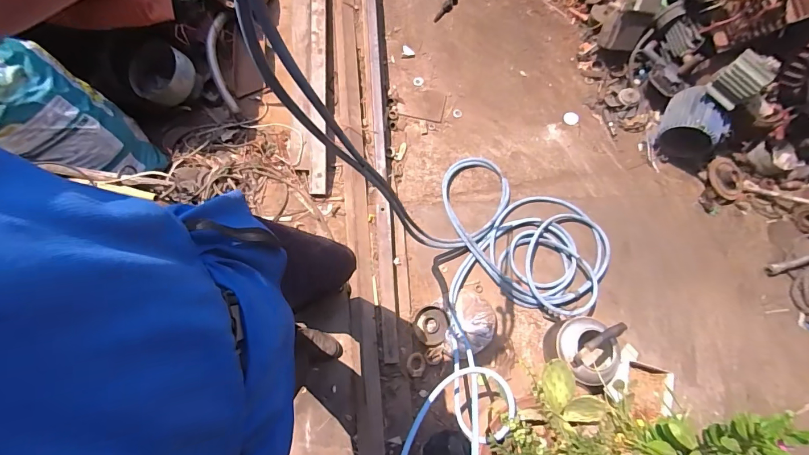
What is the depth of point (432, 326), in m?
1.293
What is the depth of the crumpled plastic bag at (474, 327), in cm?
132.3
